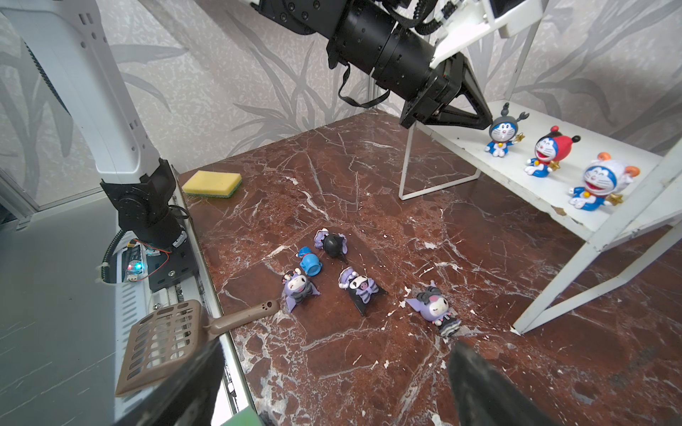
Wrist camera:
Q: I'd like the distance from the camera to the spot at pixel (63, 411). Reply in plain English.
A: Maybe 272 mm.
Q: I need the actual distance from the spot at pixel (133, 183) to the spot at pixel (63, 411), not the on-screen one. Reply in plain English.
A: They're about 261 mm apart.
Q: Estimate the camera's range to the spot at pixel (440, 404). Reply in plain English.
A: About 263 mm.
Q: Which is farther from the spot the photo was taken from, the spot at pixel (96, 120) or the spot at pixel (217, 283)? Reply in plain English.
A: The farther one is the spot at pixel (217, 283).
Q: Figure out whether the spot at pixel (133, 183) or the spot at pixel (324, 220) is nearer the camera. Reply in plain English.
A: The spot at pixel (133, 183) is closest.
